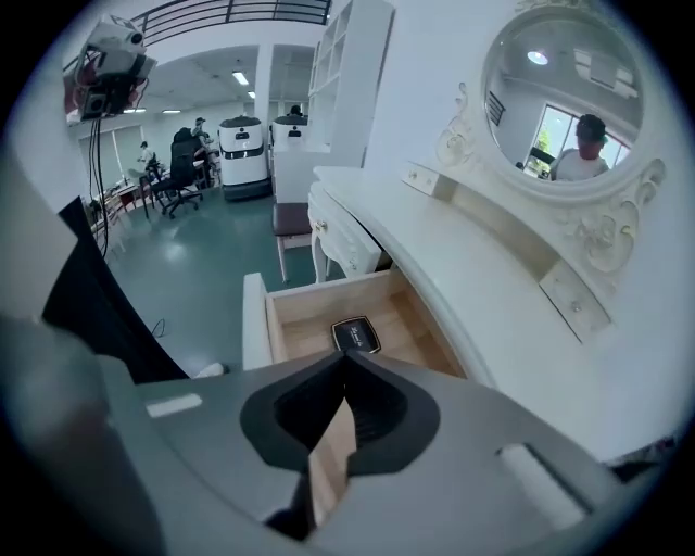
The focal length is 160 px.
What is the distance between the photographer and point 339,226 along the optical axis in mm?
357

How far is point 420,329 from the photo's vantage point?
0.287 m

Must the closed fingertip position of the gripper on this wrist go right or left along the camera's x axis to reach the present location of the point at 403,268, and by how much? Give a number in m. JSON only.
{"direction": "right", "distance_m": 0.090}

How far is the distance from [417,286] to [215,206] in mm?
2579

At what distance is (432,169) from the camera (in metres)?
0.416

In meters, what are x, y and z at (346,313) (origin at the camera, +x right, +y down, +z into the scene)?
(0.000, 0.070, 0.290)

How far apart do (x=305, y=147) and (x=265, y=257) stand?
92.7 cm

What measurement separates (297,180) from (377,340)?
1.094 m

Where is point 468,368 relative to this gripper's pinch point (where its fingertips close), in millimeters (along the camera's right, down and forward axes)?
(134, 46, 27)

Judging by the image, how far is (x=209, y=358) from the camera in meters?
0.686

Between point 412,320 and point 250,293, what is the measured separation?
27.8 cm

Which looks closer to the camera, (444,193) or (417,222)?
(417,222)

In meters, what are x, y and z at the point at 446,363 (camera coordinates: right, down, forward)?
(0.176, 0.156, 0.241)

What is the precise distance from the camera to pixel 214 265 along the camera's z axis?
3.673 feet

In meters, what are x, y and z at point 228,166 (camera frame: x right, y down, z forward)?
(-1.463, -1.336, 1.548)

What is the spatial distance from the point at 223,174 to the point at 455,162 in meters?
2.477

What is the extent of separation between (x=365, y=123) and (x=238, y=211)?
1691 millimetres

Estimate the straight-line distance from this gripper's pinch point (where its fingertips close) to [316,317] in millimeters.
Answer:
172

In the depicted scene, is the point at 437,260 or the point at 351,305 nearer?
the point at 437,260

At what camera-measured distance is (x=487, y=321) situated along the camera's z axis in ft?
0.515

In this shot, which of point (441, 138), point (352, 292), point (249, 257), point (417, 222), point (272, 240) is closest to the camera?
point (352, 292)

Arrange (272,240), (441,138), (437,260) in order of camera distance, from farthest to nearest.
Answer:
(272,240)
(441,138)
(437,260)

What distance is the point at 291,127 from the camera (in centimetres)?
156.9

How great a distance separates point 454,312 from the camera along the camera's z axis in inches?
6.50

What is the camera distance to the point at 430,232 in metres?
0.284

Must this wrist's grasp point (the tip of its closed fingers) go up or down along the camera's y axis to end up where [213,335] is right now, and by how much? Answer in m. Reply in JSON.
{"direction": "down", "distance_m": 0.305}

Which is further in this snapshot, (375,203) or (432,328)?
(375,203)
